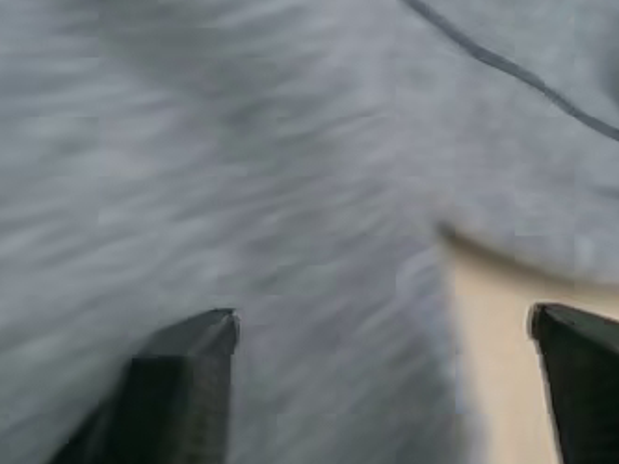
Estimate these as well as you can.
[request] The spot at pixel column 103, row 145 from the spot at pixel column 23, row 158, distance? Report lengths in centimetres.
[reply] 1.1 cm.
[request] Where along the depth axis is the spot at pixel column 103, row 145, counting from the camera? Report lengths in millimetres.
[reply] 103 mm.
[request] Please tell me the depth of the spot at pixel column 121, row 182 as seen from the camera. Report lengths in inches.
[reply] 4.0 in.
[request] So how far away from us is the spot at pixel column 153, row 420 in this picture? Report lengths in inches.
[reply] 2.8 in.
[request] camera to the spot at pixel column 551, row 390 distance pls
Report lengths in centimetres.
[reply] 9.5 cm.
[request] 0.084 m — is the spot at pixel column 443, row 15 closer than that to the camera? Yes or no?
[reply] No.
